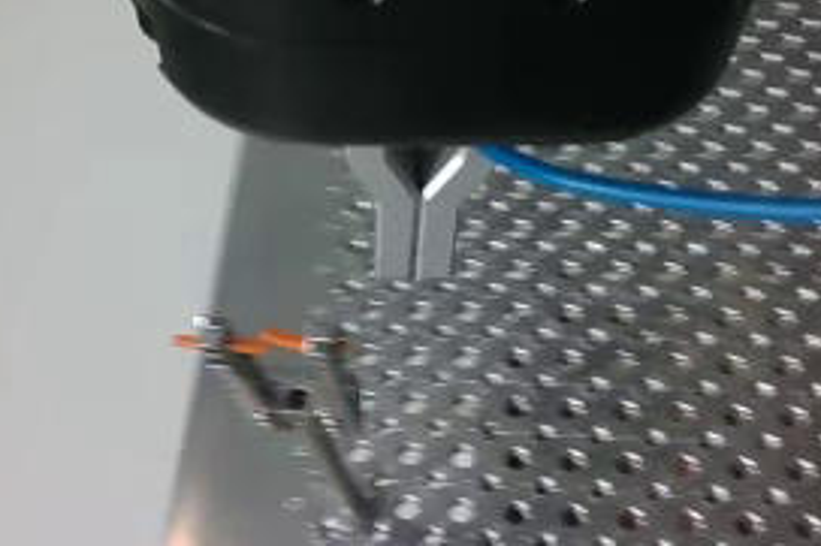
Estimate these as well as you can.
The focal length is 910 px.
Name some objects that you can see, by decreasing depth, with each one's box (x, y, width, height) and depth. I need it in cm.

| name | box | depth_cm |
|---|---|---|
| metal post | [193, 317, 100, 114] | 22.9 |
| metal post | [308, 335, 54, 99] | 22.4 |

